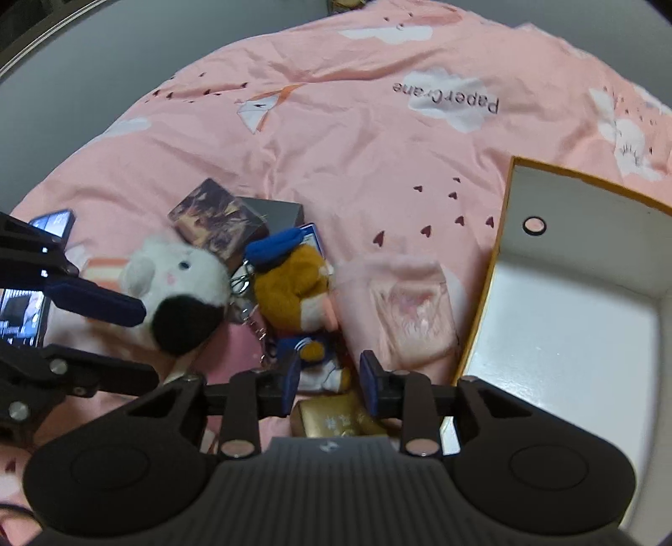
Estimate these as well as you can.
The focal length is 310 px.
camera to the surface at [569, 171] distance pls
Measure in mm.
178 mm
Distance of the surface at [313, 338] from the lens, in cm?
21.5 cm
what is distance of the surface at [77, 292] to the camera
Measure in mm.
115 mm
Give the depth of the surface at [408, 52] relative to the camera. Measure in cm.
43.0 cm
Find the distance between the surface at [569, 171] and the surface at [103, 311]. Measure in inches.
12.4 in
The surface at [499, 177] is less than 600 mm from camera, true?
yep
